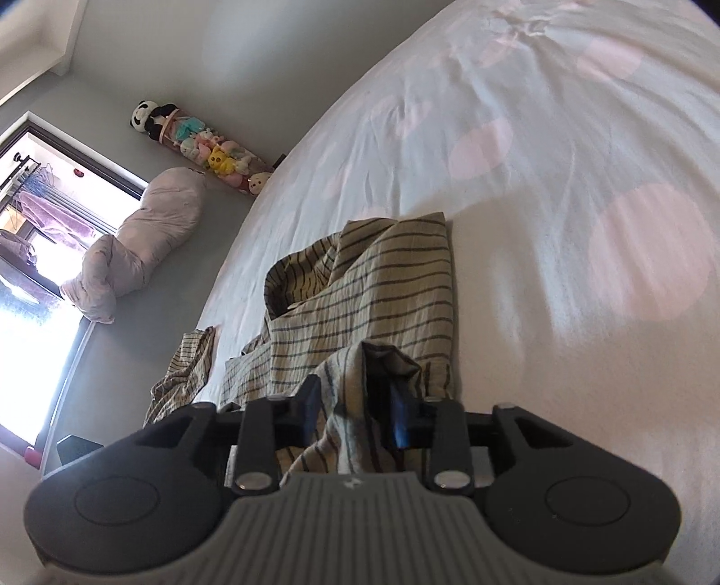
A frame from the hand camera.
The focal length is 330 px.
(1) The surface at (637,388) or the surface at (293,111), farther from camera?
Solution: The surface at (293,111)
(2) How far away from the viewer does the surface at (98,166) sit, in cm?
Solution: About 162 cm
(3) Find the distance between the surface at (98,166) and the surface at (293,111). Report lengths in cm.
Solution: About 137 cm
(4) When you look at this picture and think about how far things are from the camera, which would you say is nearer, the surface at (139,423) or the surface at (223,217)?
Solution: The surface at (139,423)
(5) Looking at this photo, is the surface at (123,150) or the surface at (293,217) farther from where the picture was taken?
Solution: The surface at (123,150)
